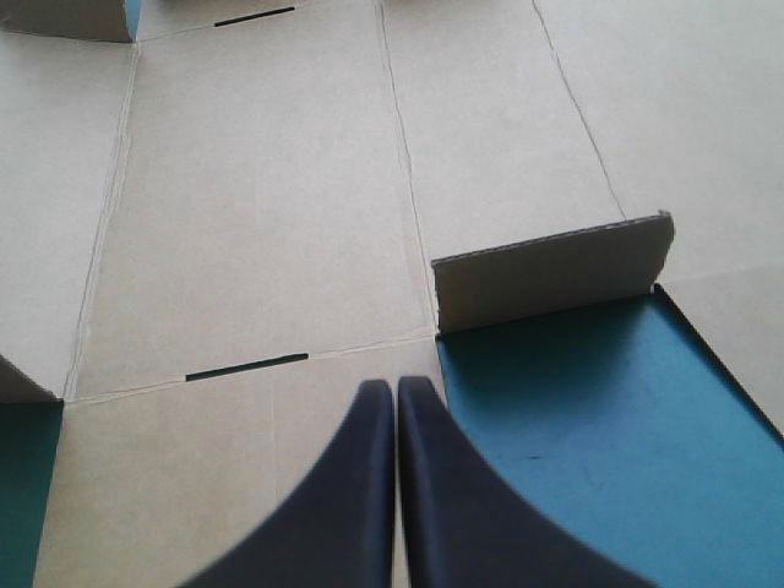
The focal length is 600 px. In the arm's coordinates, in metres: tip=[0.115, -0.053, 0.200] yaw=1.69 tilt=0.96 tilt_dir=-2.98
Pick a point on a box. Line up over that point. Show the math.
Box: pixel (259, 208)
Where the gripper would land: (420, 545)
Offset right in the picture ≈ -0.080 m
Offset up in the picture ≈ 0.174 m
Picture right, in the arm's axes = (cos(yaw), sin(yaw)) = (cos(1.69), sin(1.69)) = (-0.119, 0.993)
Picture up, in the arm's axes = (-sin(yaw), cos(yaw)) = (-0.993, -0.119)
Move = offset right * picture right + offset up * picture up = -0.080 * (-0.119, 0.993) + 0.174 * (-0.993, -0.119) = (-0.163, -0.100) m
New position = tip + move = (0.115, -0.053) + (-0.163, -0.100) = (-0.048, -0.153) m
Length of the move = sqrt((-0.163)^2 + (-0.100)^2) = 0.191 m
Lined up already (within 0.02 m)? 0.191 >= 0.02, so no
